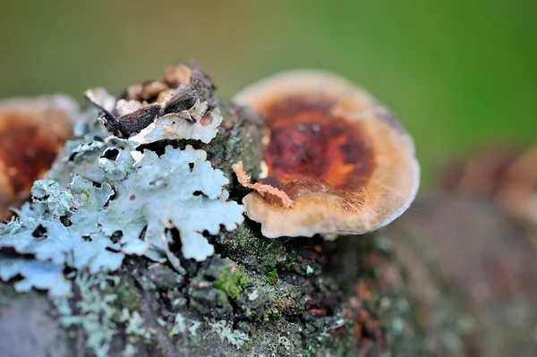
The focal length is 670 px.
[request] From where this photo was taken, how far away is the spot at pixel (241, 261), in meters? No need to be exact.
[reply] 0.09
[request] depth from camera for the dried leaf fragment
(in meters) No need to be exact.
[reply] 0.09
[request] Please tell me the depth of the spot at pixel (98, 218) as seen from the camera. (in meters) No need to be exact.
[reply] 0.08
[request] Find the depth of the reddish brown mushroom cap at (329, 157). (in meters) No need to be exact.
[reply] 0.11
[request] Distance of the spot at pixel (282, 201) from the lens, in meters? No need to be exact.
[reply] 0.09
